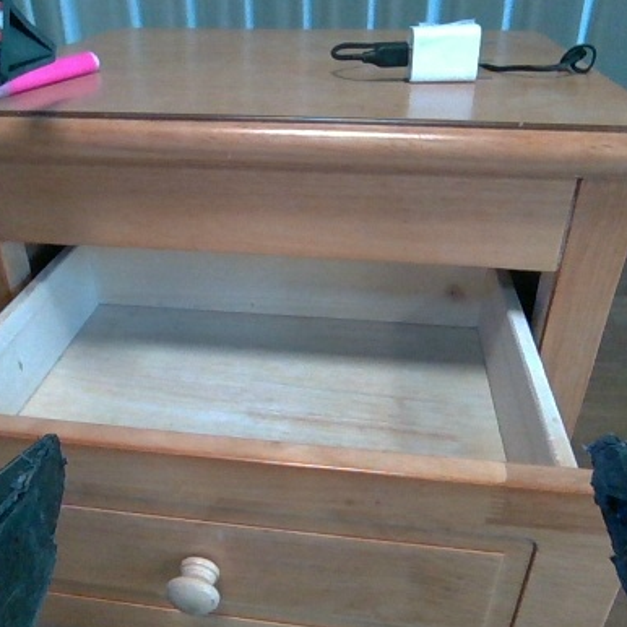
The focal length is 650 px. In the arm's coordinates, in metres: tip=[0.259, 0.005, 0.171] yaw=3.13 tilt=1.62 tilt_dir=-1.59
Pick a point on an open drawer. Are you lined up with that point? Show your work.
Open drawer: pixel (312, 544)
Spot straight below the gripper: below the picture
Gap right in the picture ≈ 0.009 m
Gap up in the picture ≈ 0.129 m
Picture right, in the arm's axes = (cos(yaw), sin(yaw)) = (cos(3.13), sin(3.13)) = (-1.000, 0.012)
Picture up, in the arm's axes = (-sin(yaw), cos(yaw)) = (-0.012, -1.000)
Move = gap right * picture right + gap up * picture up = 0.009 * (-1.000, 0.012) + 0.129 * (-0.012, -1.000) = (-0.011, -0.129) m
New position = tip + move = (0.259, 0.005) + (-0.011, -0.129) = (0.248, -0.124) m
Length of the move = sqrt((-0.011)^2 + (-0.129)^2) = 0.129 m
Lined up (within 0.02 m)? 0.129 >= 0.02, so no
